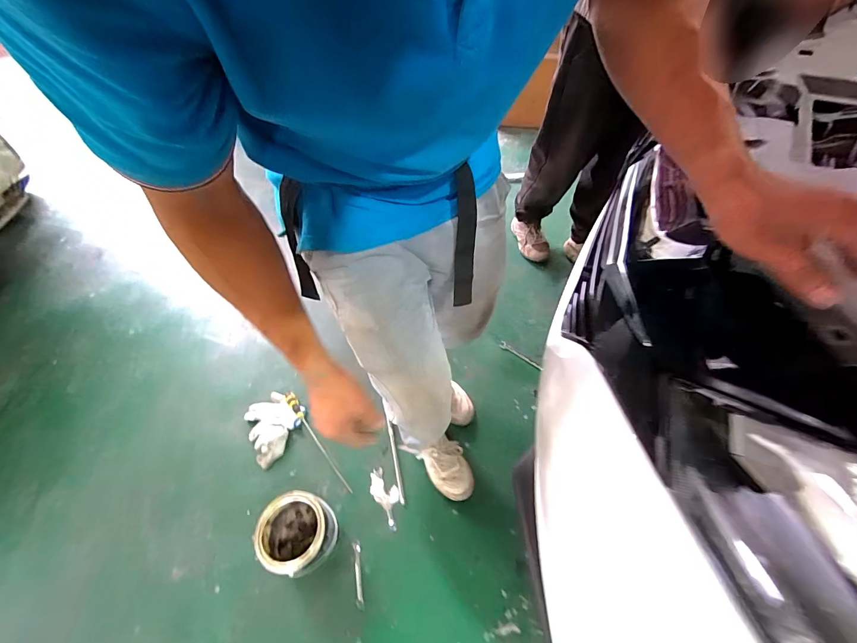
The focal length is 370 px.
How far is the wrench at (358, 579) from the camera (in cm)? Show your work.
Edges: (356, 541), (360, 609)
Real span across the view ≈ 17.3 cm
Apparent span = √((360 − 356)² + (609 − 541)²) = 68 px
Distance from the camera = focal length × real span ÷ apparent span = 370 × 17.3 ÷ 68 = 94.1 cm
